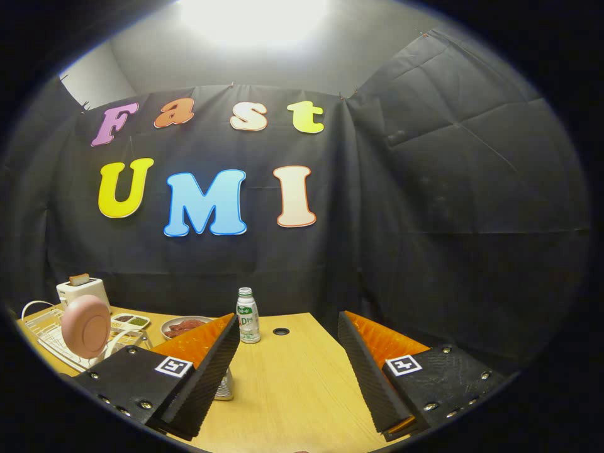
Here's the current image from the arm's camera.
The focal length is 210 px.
Operator: What's the distance to pixel [258, 342] from the camera position? Round it.
Robot: approx. 0.48m
Operator: Are the camera and the bowl at [185, 325] separated by more than 0.3m? Reply YES or NO.
Robot: YES
Operator: Find the distance between the small white bottle at [247, 315] and the camera. Round it.
Robot: approx. 0.48m
Operator: Which has more distance from the camera: pixel [150, 323] or pixel [139, 193]?
Robot: pixel [139, 193]
Operator: Along the viewing direction, how far away is pixel [215, 295]? Round it.
Robot: approx. 0.73m
